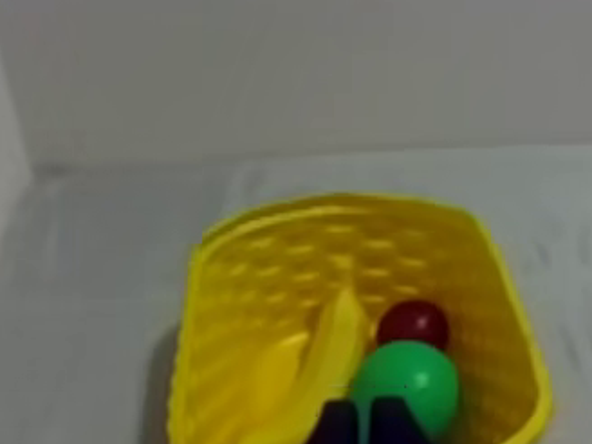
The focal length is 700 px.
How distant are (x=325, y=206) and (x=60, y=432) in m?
0.239

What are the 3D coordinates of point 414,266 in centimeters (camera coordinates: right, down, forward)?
(8.0, 3.0, 47.2)

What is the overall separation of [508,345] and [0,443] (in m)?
0.341

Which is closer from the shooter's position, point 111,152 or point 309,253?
point 309,253

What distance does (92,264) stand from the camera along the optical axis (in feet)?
1.971

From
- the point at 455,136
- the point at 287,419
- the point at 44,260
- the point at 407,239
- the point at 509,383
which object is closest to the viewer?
the point at 509,383

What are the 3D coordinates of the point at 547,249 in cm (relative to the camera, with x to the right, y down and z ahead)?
(20.8, 2.3, 55.3)

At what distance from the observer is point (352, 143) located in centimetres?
71.1

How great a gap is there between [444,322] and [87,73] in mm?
450

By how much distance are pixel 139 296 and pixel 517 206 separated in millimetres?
339

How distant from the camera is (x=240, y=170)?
2.333ft

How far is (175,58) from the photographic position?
2.207 ft

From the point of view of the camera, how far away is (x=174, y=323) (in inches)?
20.87

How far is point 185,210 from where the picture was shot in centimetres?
66.0

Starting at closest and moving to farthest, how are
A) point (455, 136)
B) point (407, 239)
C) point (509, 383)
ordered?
point (509, 383) → point (407, 239) → point (455, 136)

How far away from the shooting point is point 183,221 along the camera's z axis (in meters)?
0.644

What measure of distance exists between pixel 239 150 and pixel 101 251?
188 millimetres

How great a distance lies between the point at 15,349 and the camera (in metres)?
0.517

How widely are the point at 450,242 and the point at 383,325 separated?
0.225ft

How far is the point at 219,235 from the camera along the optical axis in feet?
1.455

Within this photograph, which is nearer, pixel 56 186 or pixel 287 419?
pixel 287 419

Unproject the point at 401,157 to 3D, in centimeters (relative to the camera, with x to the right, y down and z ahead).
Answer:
(10.6, -6.5, 69.9)

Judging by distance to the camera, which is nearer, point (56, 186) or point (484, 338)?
point (484, 338)
